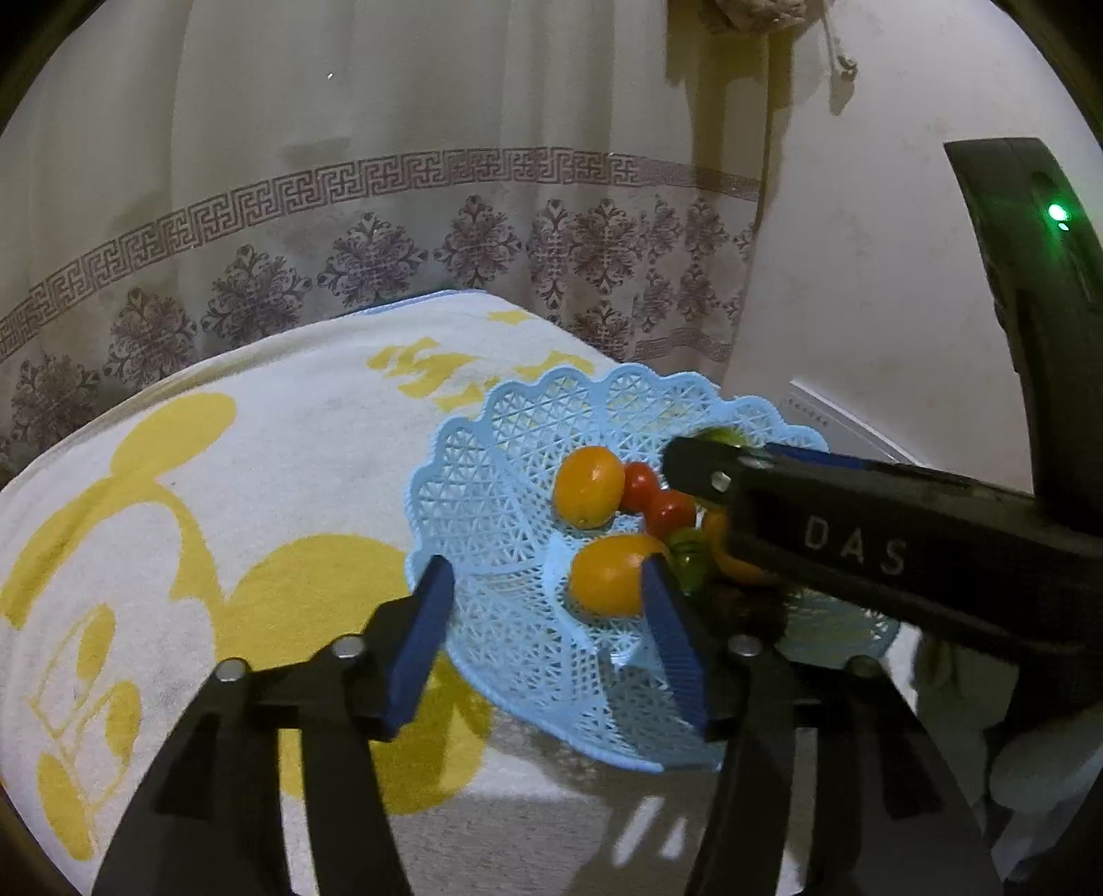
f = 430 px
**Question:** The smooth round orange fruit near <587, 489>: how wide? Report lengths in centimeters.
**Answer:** 3.4 cm, roughly.

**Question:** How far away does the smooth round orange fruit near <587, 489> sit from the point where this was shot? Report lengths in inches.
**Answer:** 8.0 in or so.

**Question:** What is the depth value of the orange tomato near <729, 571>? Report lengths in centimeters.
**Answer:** The orange tomato near <729, 571> sits about 15.7 cm away.

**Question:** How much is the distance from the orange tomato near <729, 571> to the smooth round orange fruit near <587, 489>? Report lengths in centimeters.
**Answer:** 7.8 cm

